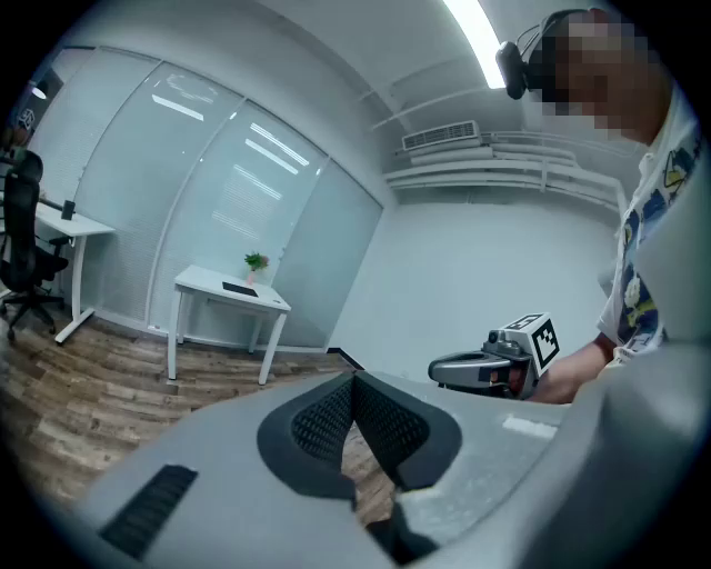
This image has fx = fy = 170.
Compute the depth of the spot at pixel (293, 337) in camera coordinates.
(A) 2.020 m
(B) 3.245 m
(A) 2.020 m

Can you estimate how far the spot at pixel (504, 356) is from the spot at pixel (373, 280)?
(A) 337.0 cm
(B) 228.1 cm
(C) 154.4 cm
(B) 228.1 cm

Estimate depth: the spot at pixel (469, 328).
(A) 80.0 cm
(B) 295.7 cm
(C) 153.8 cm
(C) 153.8 cm

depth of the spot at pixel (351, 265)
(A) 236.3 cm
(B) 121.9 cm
(A) 236.3 cm

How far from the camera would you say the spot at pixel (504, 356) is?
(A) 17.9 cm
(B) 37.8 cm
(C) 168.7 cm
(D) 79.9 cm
(A) 17.9 cm

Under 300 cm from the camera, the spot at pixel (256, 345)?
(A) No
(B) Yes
(B) Yes

